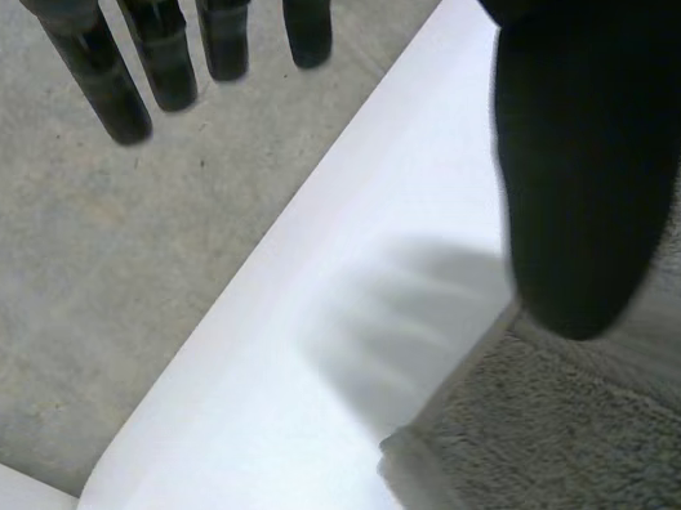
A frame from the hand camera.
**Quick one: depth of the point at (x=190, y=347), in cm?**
About 51.7 cm from the camera.

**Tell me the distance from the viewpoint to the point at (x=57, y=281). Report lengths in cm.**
Roughly 48.6 cm.

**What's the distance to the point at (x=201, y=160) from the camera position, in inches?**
Maybe 20.5 in.

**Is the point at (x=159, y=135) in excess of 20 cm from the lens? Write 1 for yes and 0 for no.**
1

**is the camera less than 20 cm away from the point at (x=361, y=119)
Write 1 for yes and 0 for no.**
0

